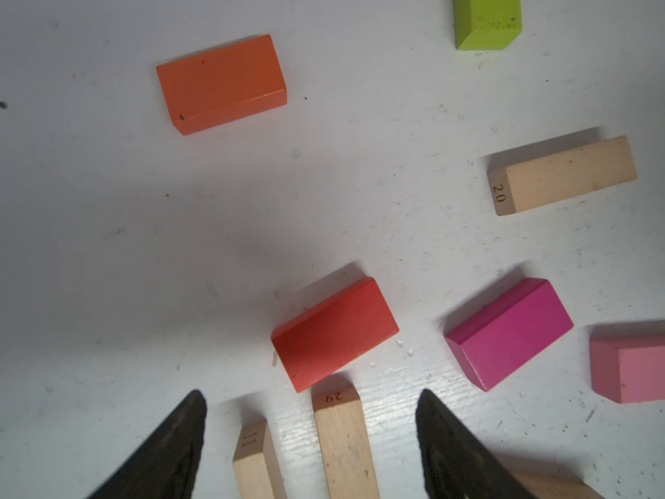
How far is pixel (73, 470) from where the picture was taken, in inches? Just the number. 5.4
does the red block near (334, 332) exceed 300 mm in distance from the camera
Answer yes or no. no
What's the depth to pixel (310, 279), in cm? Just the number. 15.6
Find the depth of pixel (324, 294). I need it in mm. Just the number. 158
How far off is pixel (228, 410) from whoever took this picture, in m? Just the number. 0.149
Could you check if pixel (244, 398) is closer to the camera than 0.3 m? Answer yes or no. yes
